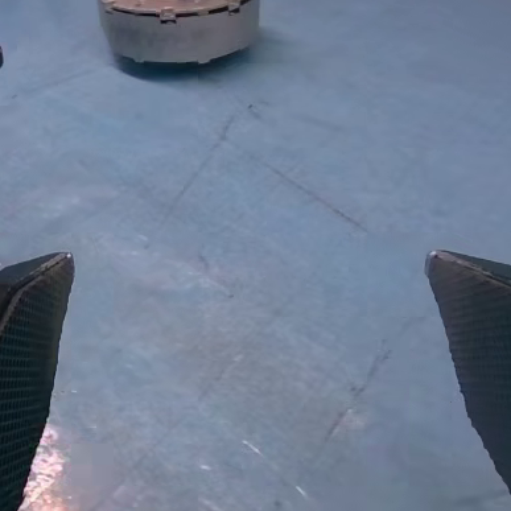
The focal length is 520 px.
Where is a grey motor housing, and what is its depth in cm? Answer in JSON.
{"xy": [178, 9], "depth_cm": 27.6}
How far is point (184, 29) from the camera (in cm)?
28.3
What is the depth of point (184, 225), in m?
0.211
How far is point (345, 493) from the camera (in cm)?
13.4
